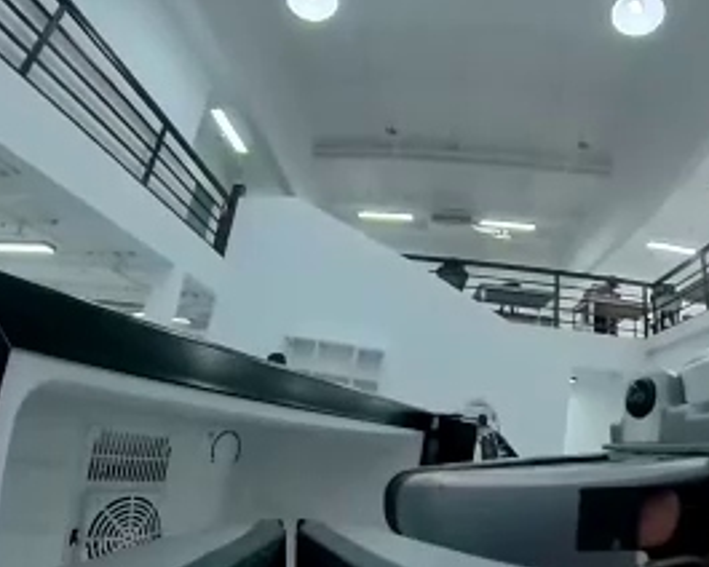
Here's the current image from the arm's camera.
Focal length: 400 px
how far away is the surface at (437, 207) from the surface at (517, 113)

I'd say 1.98 meters.

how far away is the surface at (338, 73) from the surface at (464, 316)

I'd say 3.00 meters.

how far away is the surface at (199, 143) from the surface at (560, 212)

I'd say 5.11 meters.

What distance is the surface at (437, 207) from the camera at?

The camera is 6.23 meters from the surface at (437, 207).

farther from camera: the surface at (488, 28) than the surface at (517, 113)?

Nope.

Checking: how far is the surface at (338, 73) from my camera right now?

Estimated at 4.37 meters.

